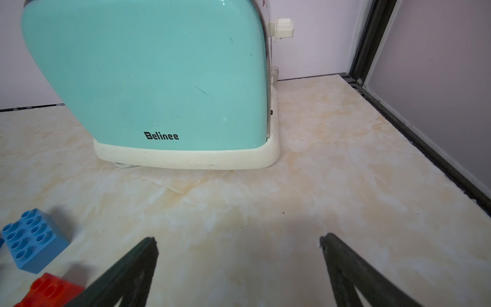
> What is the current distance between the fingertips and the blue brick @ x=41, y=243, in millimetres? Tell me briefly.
Roughly 218 mm.
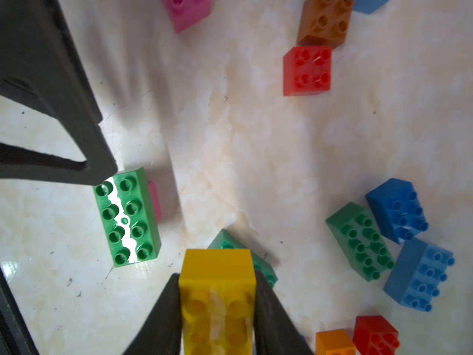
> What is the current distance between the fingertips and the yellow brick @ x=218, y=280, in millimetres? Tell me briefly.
Roughly 15 mm.
